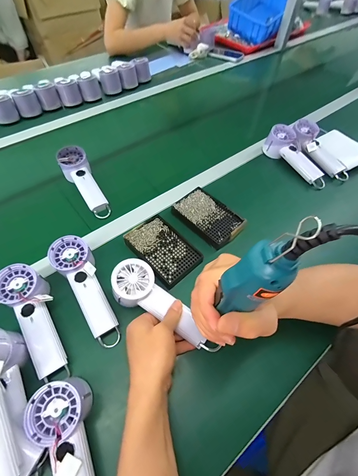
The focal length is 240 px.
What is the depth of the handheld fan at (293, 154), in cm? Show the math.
Endpoints: (263, 144), (325, 185)
Real size ≈ 18.8 cm
Size in pixels = sqrt((325 - 263)^2 + (185 - 144)^2) = 74 px
Distance from the camera = focal length * real size / size in pixels = 240 * 18.8 / 74 = 61.0 cm
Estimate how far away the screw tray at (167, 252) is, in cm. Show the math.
Endpoints: (140, 224), (187, 275)
Real size ≈ 13.5 cm
Size in pixels = sqrt((187 - 140)^2 + (275 - 224)^2) = 69 px
Distance from the camera = focal length * real size / size in pixels = 240 * 13.5 / 69 = 47.0 cm
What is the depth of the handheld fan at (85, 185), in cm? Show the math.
Endpoints: (66, 146), (100, 219)
Real size ≈ 18.5 cm
Size in pixels = sqrt((100 - 66)^2 + (219 - 146)^2) = 81 px
Distance from the camera = focal length * real size / size in pixels = 240 * 18.5 / 81 = 54.8 cm
